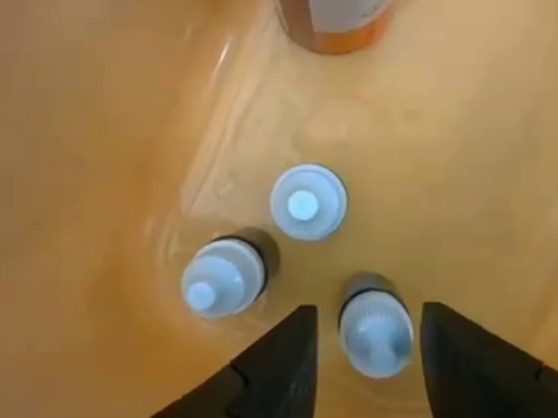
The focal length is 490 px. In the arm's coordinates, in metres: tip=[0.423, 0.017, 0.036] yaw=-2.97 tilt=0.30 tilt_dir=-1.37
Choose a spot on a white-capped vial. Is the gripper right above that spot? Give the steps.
White-capped vial: at (374, 328)
Spot straight below the gripper: (374, 327)
Gap right in the picture ≈ 0.000 m
Gap up in the picture ≈ 0.001 m
Picture right, in the arm's axes = (cos(yaw), sin(yaw)) = (cos(-2.97), sin(-2.97)) = (-0.985, -0.171)
Picture up, in the arm's axes = (-sin(yaw), cos(yaw)) = (0.171, -0.985)
Move = gap right × picture right + gap up × picture up = 0.000 × (-0.985, -0.171) + 0.001 × (0.171, -0.985) = (0.000, -0.001) m
Target = tip + move = (0.423, 0.017) + (0.000, -0.001) = (0.423, 0.016) m
Distance to move = √(0.000² + (-0.001)²) = 0.001 m
Lined up (within 0.02 m)? 0.001 < 0.02, so yes
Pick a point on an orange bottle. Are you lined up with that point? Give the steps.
Orange bottle: at (333, 5)
Spot straight below the gripper: (374, 327)
Gap right in the picture ≈ -0.008 m
Gap up in the picture ≈ 0.069 m
Picture right, in the arm's axes = (cos(yaw), sin(yaw)) = (cos(-2.97), sin(-2.97)) = (-0.985, -0.171)
Picture up, in the arm's axes = (-sin(yaw), cos(yaw)) = (0.171, -0.985)
Move = gap right × picture right + gap up × picture up = -0.008 × (-0.985, -0.171) + 0.069 × (0.171, -0.985) = (0.020, -0.067) m
Target = tip + move = (0.423, 0.017) + (0.020, -0.067) = (0.443, -0.050) m
Distance to move = √(0.020² + (-0.067)²) = 0.070 m
Lined up (within 0.02 m)? 0.070 ≥ 0.02, so no
